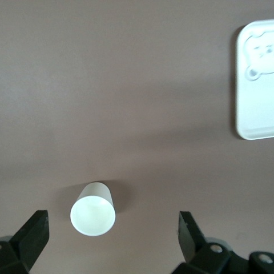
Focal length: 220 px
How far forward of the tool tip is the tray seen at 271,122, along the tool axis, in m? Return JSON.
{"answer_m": 0.293}
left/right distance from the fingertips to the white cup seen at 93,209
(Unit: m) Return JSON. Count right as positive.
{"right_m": -0.050}
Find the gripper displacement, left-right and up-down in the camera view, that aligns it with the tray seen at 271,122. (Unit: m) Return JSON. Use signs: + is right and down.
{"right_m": 0.305, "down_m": -0.071}
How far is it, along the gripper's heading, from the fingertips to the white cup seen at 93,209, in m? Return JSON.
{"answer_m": 0.217}
